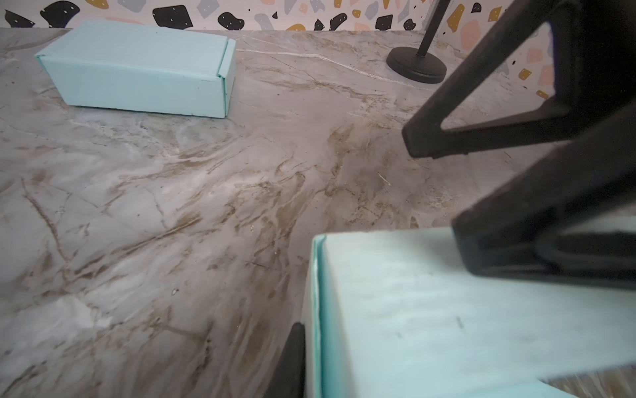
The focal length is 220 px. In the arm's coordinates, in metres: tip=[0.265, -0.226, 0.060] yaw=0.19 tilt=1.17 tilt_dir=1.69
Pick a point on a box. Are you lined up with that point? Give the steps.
Box: pixel (118, 65)
Where the gripper would land, going straight down: (312, 338)
Offset right in the image ≈ -0.178 m
Offset up in the image ≈ 0.208 m
Image right, in the arm's axes = (cos(yaw), sin(yaw)) = (cos(0.19), sin(0.19)) = (0.982, 0.189)
Image up, in the arm's axes = (-sin(yaw), cos(yaw)) = (-0.189, 0.982)
Move = offset right × image right + offset up × image up = -0.178 × (0.982, 0.189) + 0.208 × (-0.189, 0.982) = (-0.214, 0.171) m
Goal = tip + move = (0.265, -0.226) + (-0.214, 0.171) = (0.051, -0.055) m
Distance to move = √((-0.214)² + 0.171²) = 0.274 m
Lined up (within 0.02 m)? 0.274 ≥ 0.02, so no
